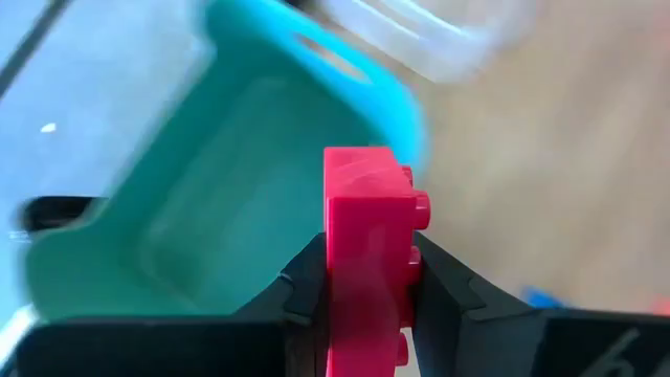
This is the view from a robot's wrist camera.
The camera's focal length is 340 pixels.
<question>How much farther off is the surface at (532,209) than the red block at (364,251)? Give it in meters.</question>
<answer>The surface at (532,209) is 0.142 metres farther back.</answer>
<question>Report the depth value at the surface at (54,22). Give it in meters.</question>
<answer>The depth is 0.284 metres.</answer>
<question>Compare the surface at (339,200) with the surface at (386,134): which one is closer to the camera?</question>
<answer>Pretty sure it's the surface at (339,200).</answer>
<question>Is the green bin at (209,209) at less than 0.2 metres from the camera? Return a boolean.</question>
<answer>false</answer>
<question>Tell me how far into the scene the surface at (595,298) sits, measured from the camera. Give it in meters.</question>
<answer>Maybe 0.209 metres.</answer>
